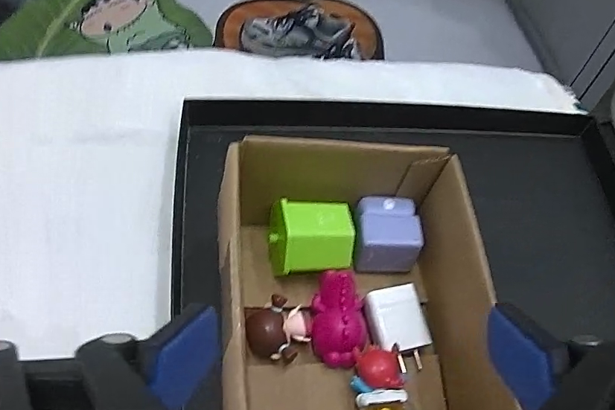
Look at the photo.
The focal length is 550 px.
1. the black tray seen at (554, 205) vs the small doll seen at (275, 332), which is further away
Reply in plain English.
The black tray is further.
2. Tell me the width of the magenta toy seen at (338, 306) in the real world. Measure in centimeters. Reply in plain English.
That'd be about 3.7 cm.
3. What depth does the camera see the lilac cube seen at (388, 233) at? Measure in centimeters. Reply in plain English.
Its depth is about 40.0 cm.
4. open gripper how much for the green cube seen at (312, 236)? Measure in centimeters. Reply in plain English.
Close to 6.4 cm.
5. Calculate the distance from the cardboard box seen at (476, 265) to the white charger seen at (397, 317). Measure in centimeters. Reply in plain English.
I'd say 7.3 cm.
